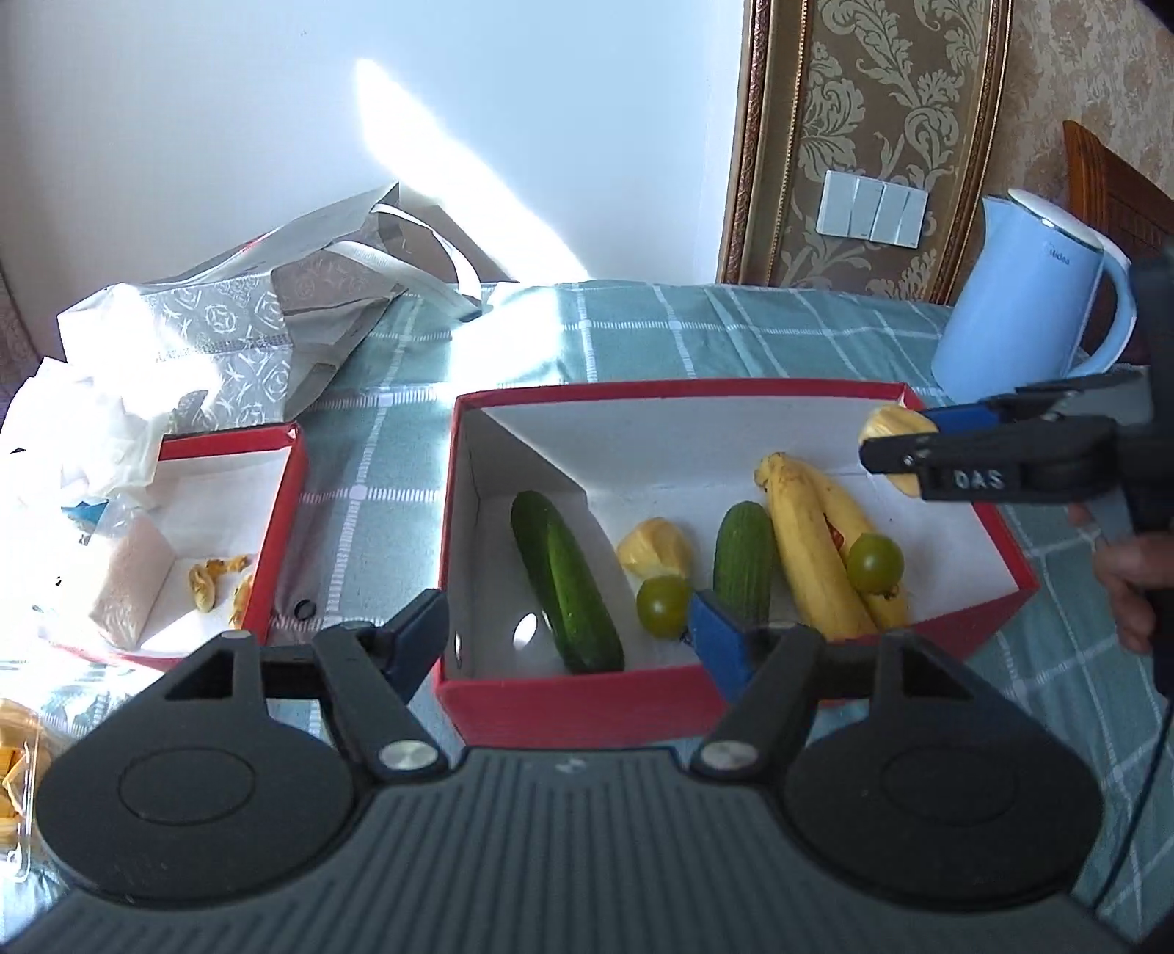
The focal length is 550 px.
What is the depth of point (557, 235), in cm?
71.0
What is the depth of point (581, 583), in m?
0.29
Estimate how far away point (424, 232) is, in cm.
56.8
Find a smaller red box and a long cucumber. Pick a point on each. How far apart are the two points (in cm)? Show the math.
Smaller red box: pixel (287, 500), depth ≈ 34.3 cm
Long cucumber: pixel (566, 588), depth ≈ 28.8 cm
Offset in the image plane ≈ 19.8 cm
Depth offset = 34.3 - 28.8 = 5.5 cm
Straight-line distance = sqrt(offset in the image plane^2 + depth offset^2) = sqrt(19.8^2 + 5.5^2) = 20.5 cm
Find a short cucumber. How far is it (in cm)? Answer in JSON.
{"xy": [745, 558], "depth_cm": 29.9}
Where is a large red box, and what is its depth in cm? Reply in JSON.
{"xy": [661, 393], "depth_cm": 32.5}
